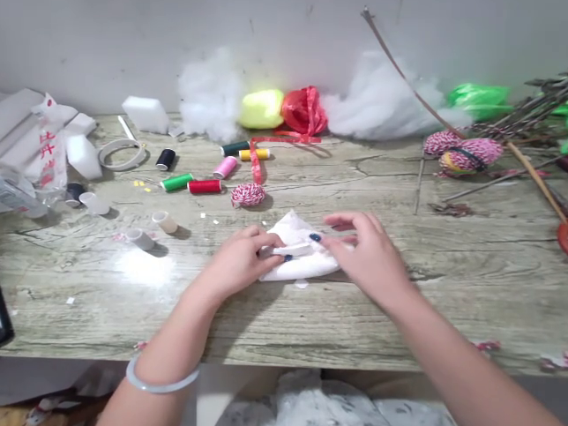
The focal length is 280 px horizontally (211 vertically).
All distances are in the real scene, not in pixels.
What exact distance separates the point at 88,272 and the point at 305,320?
0.302 meters

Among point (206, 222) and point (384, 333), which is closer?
point (384, 333)

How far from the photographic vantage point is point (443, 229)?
17.37 inches

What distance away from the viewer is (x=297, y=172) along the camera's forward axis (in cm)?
48.9

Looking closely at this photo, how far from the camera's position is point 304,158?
1.691 ft

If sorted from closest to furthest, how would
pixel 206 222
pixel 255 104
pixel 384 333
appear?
1. pixel 384 333
2. pixel 206 222
3. pixel 255 104

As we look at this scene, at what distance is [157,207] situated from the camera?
1.374ft

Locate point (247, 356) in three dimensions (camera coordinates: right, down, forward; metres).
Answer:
(-0.041, 0.215, 0.304)

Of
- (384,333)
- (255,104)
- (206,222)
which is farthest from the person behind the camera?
(255,104)

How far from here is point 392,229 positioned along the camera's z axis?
1.430 ft

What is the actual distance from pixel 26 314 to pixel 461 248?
0.590 meters

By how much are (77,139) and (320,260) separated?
1.506 ft

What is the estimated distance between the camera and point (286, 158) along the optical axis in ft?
1.673

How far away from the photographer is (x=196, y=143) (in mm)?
517

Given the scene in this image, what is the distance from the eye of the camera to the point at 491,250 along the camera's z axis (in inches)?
16.86

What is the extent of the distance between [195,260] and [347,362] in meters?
0.239

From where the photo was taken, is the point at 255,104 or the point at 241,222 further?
the point at 255,104

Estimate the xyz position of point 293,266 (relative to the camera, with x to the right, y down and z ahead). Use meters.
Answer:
(0.010, 0.089, 0.348)

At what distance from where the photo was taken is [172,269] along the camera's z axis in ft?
1.178

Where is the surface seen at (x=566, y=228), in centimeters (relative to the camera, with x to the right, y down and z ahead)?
(38.1, 2.9, 45.3)

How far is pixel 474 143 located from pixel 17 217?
719 millimetres

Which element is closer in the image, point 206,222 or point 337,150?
point 206,222

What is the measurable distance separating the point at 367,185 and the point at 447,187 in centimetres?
12.2
